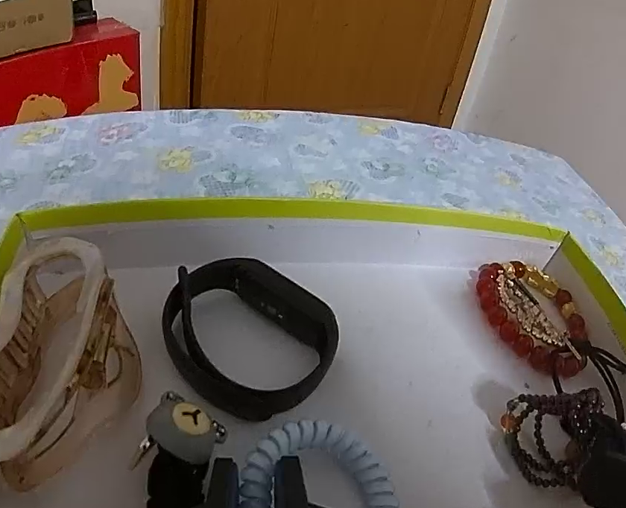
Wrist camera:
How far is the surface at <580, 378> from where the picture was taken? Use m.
0.19 m, roughly.
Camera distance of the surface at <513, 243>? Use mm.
The depth is 233 mm.
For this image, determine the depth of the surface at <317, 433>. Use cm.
That's 13 cm.
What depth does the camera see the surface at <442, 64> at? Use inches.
The depth is 48 in.
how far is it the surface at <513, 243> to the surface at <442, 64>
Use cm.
Close to 116 cm.
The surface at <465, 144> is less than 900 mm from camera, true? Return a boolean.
true
